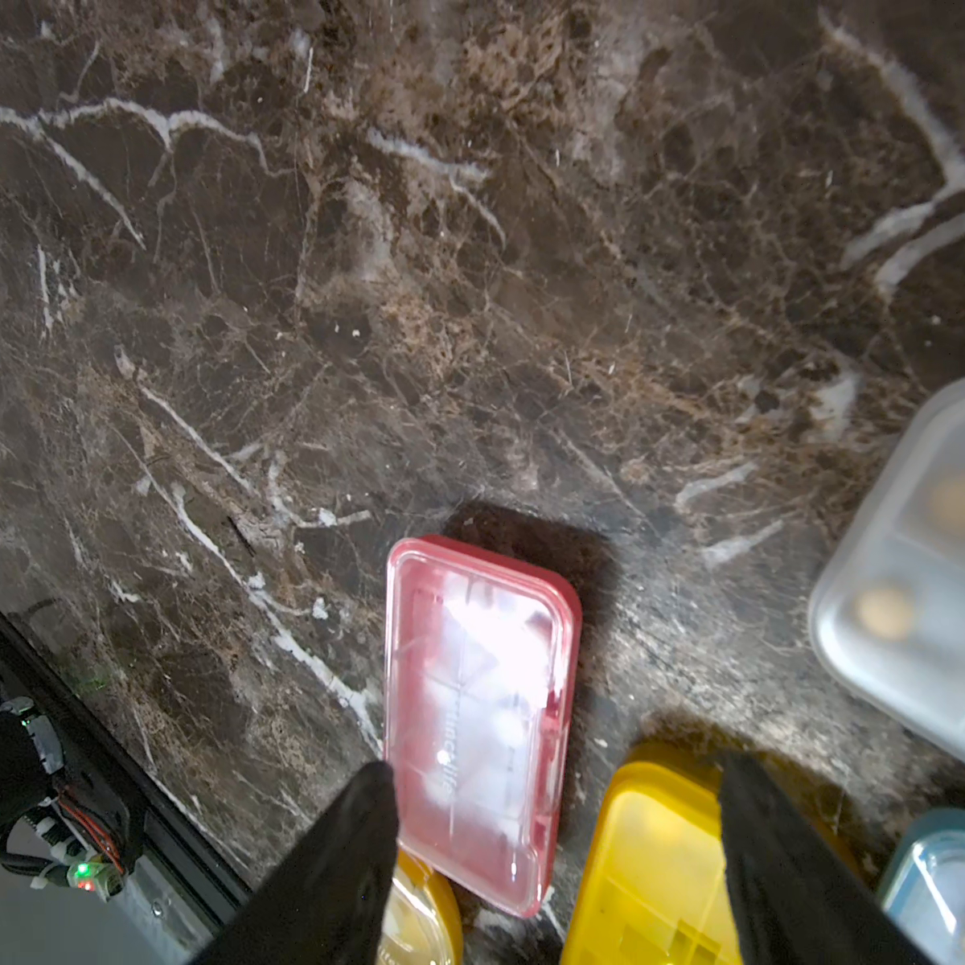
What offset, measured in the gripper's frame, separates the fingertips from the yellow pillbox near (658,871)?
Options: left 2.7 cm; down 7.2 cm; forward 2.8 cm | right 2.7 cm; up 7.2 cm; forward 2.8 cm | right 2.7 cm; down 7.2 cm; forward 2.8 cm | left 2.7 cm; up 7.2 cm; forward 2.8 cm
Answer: right 2.7 cm; down 7.2 cm; forward 2.8 cm
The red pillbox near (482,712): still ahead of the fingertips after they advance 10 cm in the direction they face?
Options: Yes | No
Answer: No
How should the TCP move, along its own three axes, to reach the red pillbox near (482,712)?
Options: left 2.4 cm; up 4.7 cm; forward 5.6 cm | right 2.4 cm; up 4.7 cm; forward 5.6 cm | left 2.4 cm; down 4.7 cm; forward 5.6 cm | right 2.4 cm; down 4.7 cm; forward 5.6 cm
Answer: left 2.4 cm; down 4.7 cm; forward 5.6 cm
